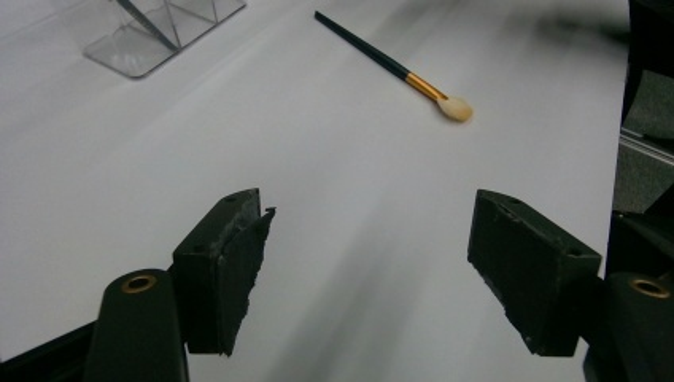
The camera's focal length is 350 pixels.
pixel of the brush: (393, 67)
